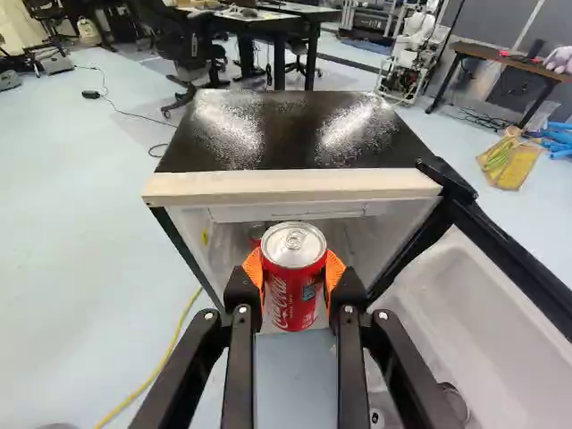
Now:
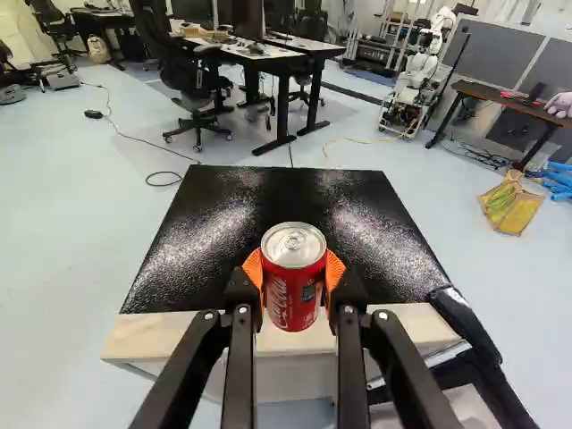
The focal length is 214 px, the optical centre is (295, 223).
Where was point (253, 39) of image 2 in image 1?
[245, 6]
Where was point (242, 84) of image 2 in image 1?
[237, 59]
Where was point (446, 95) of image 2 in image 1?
[444, 58]
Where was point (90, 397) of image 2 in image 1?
[115, 336]
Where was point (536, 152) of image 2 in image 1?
[535, 111]
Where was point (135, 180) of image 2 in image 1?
[137, 153]
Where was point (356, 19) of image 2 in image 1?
out of view
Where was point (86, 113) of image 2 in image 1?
[83, 93]
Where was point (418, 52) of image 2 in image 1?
[415, 11]
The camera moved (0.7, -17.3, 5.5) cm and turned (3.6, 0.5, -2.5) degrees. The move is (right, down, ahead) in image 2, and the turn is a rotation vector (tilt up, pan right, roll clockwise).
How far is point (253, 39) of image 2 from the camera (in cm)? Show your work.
Same point in image 1: (245, 6)
Lens distortion: too large to triangulate
Depth by eye ≈ 173.0 cm
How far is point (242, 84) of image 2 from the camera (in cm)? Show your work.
Same point in image 1: (237, 59)
Lens distortion: small
With the camera's turn undone = (237, 59) rotated by (-3.6, -0.5, 2.5) degrees = (244, 77)
Parallax in y = 77 - 84 = -7 px, too small to triangulate
Depth by eye ≈ 347.2 cm
